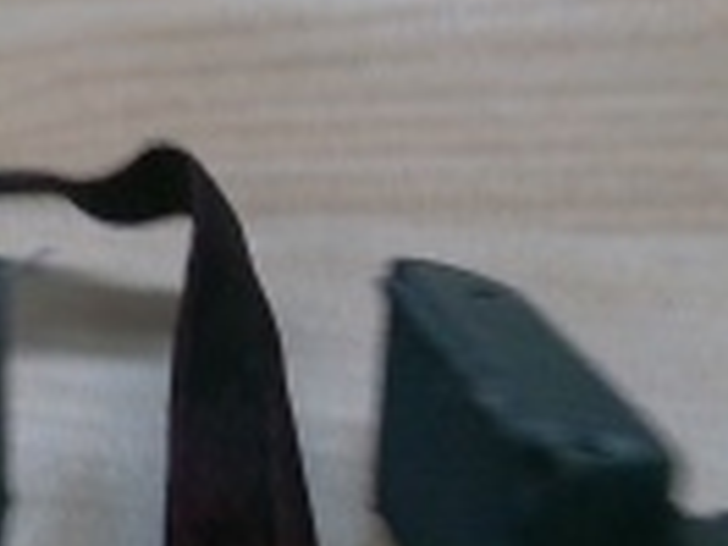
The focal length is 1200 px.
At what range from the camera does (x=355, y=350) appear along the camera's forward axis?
128mm

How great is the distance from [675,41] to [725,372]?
0.136 ft

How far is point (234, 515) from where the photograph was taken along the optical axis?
0.110m

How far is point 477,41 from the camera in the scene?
0.147 metres

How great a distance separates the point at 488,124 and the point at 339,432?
4.1 centimetres

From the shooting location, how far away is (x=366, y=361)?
0.128 m

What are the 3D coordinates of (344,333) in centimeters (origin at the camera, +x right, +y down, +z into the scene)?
(-0.2, 0.6, 12.9)

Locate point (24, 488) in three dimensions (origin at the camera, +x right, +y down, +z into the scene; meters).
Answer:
(-0.035, 0.022, 0.119)

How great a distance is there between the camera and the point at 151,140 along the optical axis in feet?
0.455

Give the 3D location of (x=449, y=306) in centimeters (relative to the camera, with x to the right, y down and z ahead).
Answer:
(0.6, 0.2, 9.2)

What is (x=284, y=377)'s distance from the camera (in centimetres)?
11.9

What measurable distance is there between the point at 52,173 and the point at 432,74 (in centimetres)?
4.6

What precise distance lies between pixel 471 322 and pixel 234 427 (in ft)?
0.102

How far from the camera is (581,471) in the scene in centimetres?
7.3

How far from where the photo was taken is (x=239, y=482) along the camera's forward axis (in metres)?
0.111

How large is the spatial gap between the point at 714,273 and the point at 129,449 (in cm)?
6.3

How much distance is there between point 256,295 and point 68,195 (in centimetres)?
2.6

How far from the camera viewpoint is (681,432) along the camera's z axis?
4.97 inches
